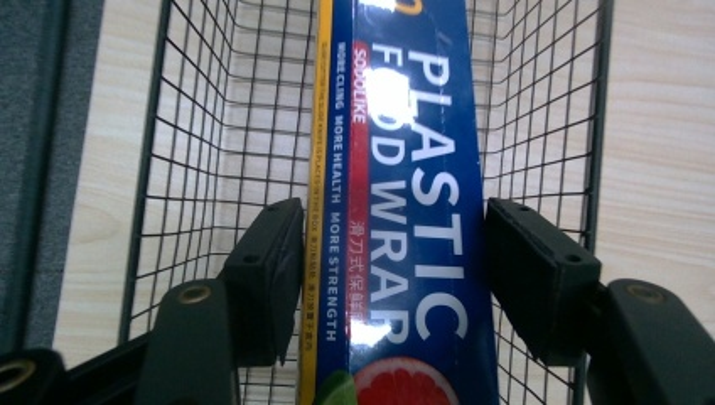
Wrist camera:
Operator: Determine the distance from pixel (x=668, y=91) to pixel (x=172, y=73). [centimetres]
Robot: 27.8 centimetres.
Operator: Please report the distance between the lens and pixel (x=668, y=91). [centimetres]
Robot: 21.3 centimetres.
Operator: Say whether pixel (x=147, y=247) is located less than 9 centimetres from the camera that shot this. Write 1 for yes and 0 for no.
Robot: 0
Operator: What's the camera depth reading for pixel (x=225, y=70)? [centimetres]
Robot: 18.4 centimetres.
